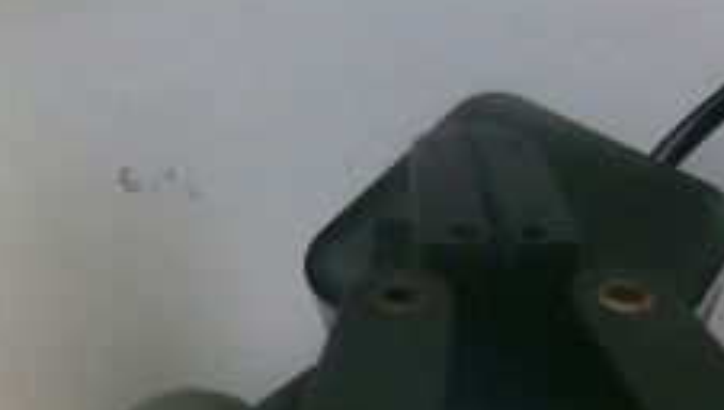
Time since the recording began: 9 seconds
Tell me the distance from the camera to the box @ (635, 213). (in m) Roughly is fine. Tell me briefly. From the lens, the box @ (635, 213) is about 0.12 metres away.
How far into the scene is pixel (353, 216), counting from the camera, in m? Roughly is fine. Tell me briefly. Measured from the camera, pixel (353, 216) is 0.11 metres away.
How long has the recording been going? 9 seconds
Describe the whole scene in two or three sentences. A dark gripper reaches in from the bottom of the view over a dark, boxy object with rounded corners. A black cable runs off at the upper right, and the pale surface on the left has a few small dark marks. The picture is dim and a little blurry.
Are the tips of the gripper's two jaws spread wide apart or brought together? The tips of the jaws are brought together, with only a thin line between them.
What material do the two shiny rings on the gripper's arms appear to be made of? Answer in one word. Metal
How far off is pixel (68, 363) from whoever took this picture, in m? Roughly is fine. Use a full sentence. As far as I can tell, pixel (68, 363) is 0.19 metres from the camera.
